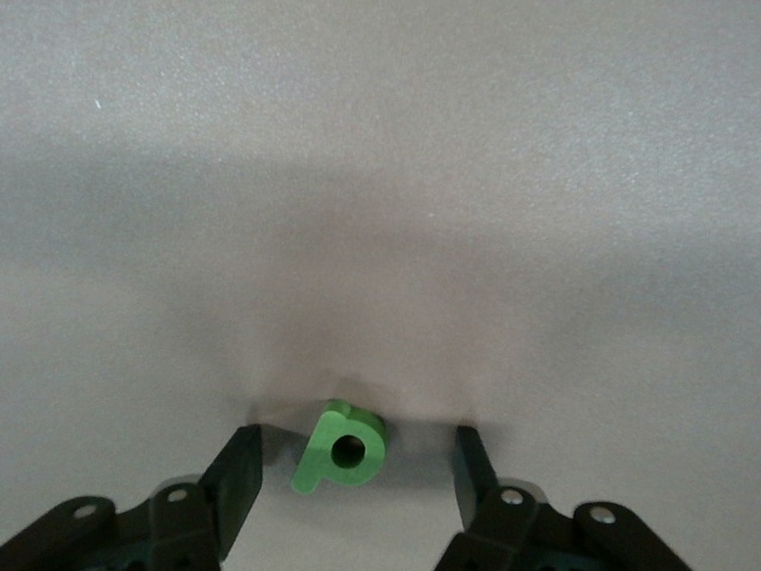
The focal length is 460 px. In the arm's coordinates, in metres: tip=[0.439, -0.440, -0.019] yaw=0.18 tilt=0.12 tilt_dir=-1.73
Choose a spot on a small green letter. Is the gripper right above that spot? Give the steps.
Small green letter: pixel (345, 452)
Where the gripper would land: (355, 464)
Gap right in the picture ~ -0.001 m
Gap up in the picture ~ 0.012 m
Picture right, in the arm's axes = (cos(yaw), sin(yaw)) = (cos(0.18), sin(0.18)) = (0.984, 0.179)
Picture up, in the arm's axes = (-sin(yaw), cos(yaw)) = (-0.179, 0.984)
Move = gap right * picture right + gap up * picture up = -0.001 * (0.984, 0.179) + 0.012 * (-0.179, 0.984) = (-0.003, 0.012) m
Target = tip + move = (0.439, -0.440) + (-0.003, 0.012) = (0.436, -0.428) m
Distance to move = sqrt((-0.003)**2 + 0.012**2) = 0.012 m
Lined up (within 0.02 m)? 0.012 < 0.02, so yes
